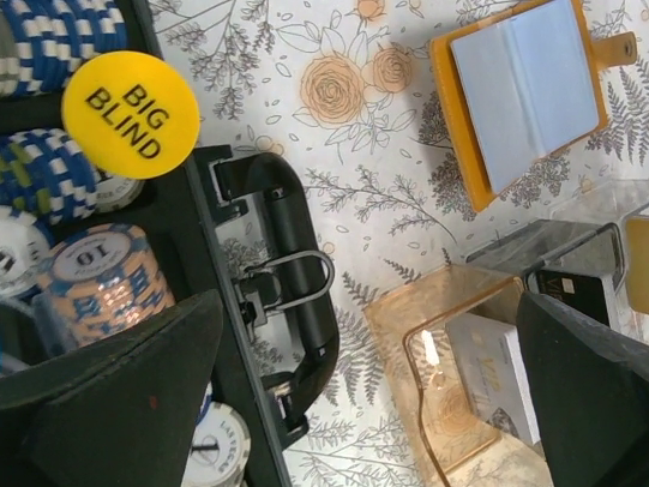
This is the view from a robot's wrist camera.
The picture puts pixel (241, 96) at a depth of 28.5 centimeters.
The distance between the lens and pixel (344, 293) is 32.3 centimeters.
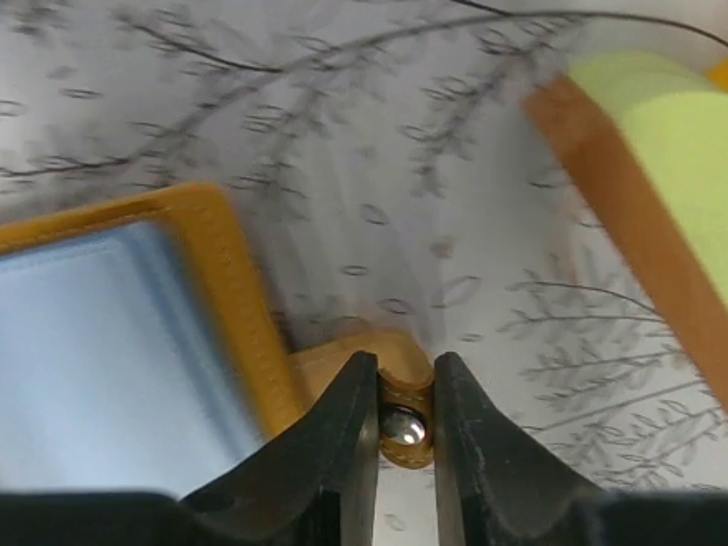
The picture puts pixel (58, 468) at a depth of 16.4 centimeters.
The distance between the lens and pixel (536, 412) is 16.3 centimeters.
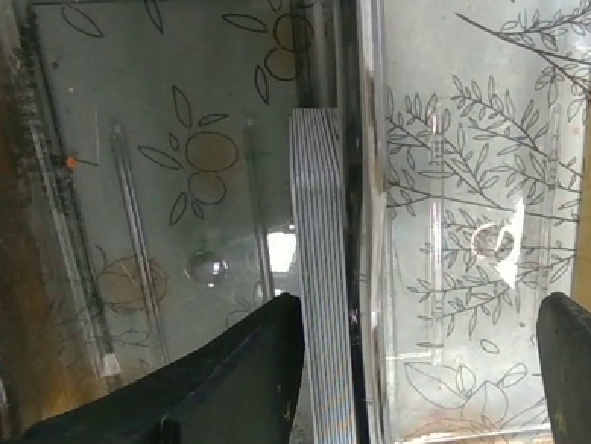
The picture puts pixel (497, 139) at a depth of 17.2 centimeters.
The distance between the lens and pixel (550, 207) is 17.9 centimeters.
